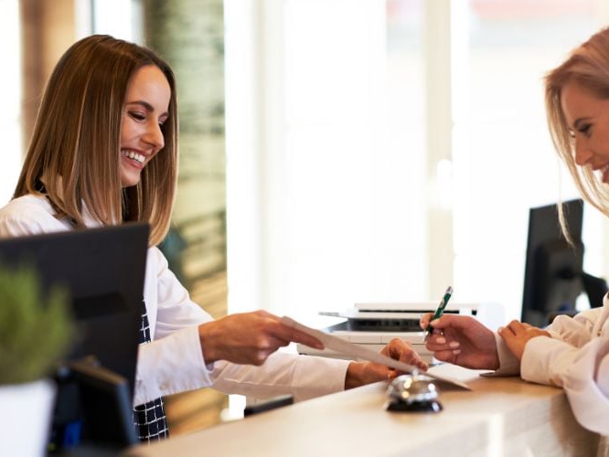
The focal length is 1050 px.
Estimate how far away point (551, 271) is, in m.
3.188
